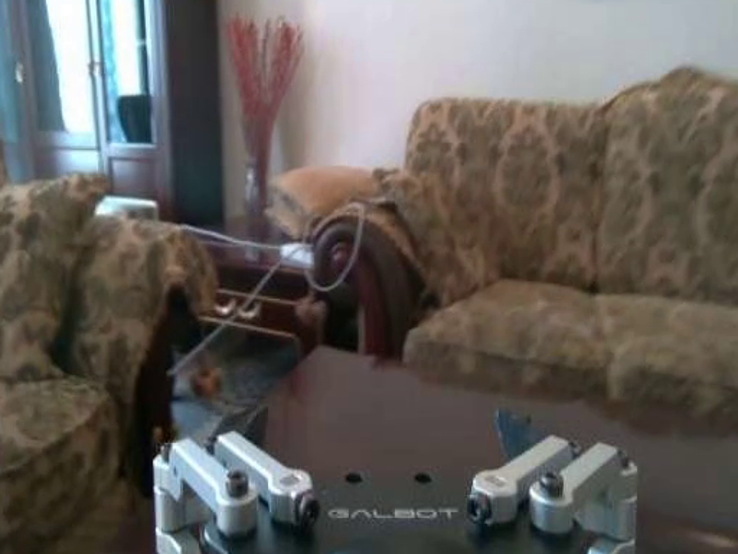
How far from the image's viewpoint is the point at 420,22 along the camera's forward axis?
2159 mm

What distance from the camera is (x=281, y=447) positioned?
27.01 inches

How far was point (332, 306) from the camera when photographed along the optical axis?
4.894 feet

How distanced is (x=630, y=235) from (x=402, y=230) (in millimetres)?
837

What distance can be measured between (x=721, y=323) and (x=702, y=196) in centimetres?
41.5

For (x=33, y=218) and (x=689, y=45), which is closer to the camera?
(x=33, y=218)

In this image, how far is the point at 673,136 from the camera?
64.59 inches

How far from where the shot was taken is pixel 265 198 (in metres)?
2.379

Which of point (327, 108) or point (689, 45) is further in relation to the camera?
point (327, 108)

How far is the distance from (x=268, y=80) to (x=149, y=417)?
158.7cm

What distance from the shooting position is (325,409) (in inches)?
31.28

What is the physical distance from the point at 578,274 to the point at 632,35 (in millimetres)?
790

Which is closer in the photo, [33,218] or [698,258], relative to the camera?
[33,218]

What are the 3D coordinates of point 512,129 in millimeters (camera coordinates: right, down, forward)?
(548, -427, 1807)

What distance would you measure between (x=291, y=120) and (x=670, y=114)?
5.499 ft

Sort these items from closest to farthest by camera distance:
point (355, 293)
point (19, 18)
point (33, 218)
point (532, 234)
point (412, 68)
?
point (33, 218) → point (355, 293) → point (532, 234) → point (412, 68) → point (19, 18)

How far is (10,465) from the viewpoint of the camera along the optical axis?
2.522ft

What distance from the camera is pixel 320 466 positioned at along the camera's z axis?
648 millimetres

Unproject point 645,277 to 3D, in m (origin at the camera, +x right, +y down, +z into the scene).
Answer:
(0.958, 0.001, 1.653)

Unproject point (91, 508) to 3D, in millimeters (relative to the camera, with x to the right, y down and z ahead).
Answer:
(-573, 358, 947)

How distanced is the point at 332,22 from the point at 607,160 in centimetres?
135.8

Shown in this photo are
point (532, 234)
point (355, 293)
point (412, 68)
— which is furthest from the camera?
point (412, 68)

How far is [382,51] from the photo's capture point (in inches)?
88.02
